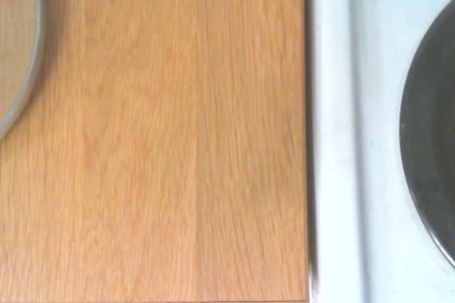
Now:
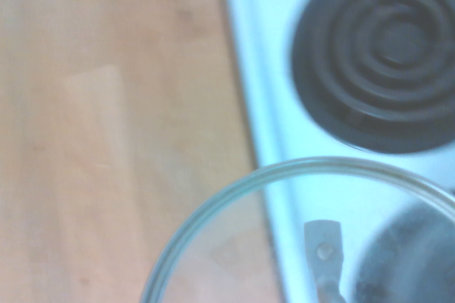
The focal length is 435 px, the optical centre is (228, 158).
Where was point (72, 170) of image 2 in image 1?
out of view
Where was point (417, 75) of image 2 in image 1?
out of view
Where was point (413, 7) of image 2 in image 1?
out of view
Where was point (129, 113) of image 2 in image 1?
out of view
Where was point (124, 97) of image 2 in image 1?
out of view
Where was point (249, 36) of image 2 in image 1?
out of view
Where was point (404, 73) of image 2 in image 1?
out of view
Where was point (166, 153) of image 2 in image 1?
out of view
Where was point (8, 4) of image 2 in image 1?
out of view
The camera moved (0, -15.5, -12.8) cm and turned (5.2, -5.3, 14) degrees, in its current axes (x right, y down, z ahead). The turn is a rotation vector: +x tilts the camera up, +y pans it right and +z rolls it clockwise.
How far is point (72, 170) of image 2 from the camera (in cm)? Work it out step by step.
In image 1: out of view, so can't triangulate
Estimated depth ≈ 37.8 cm
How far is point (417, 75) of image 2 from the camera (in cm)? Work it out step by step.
In image 1: out of view, so can't triangulate
Estimated depth ≈ 34.4 cm
